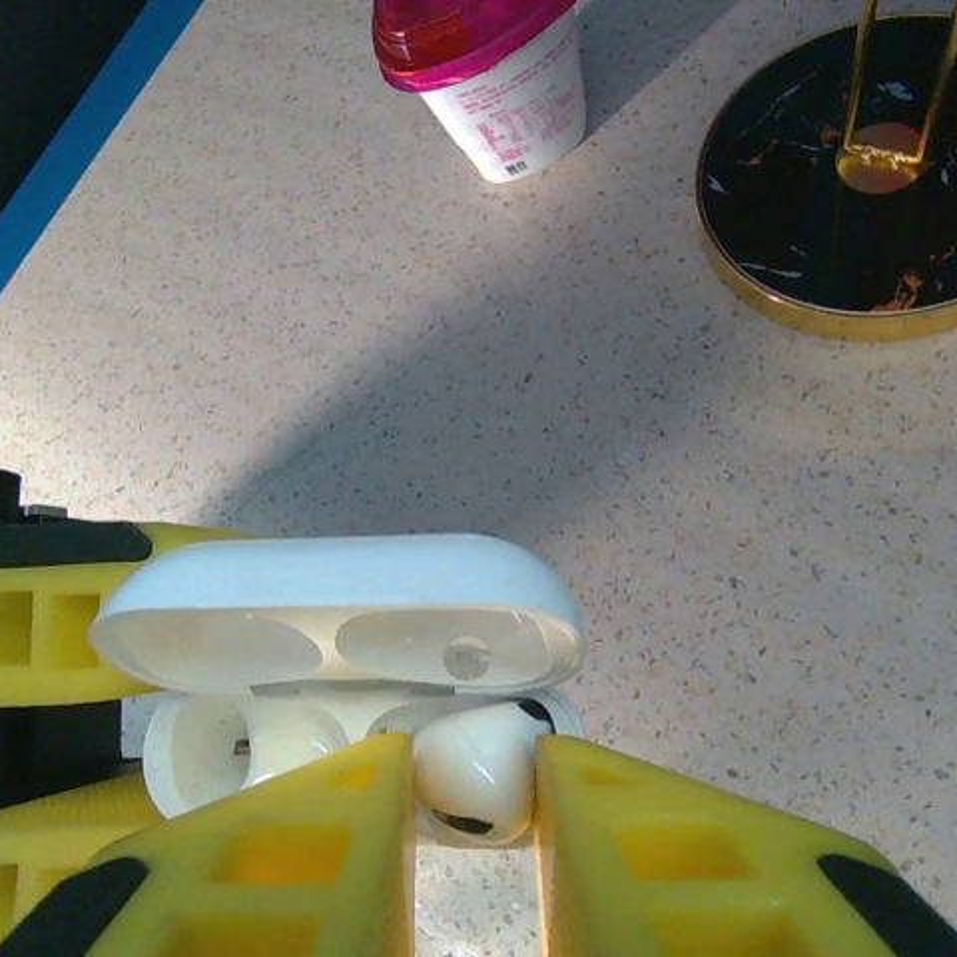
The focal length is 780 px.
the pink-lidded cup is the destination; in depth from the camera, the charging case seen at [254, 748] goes farther
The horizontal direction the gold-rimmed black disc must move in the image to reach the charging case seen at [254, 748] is left.
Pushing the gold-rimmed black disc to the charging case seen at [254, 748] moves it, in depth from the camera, closer
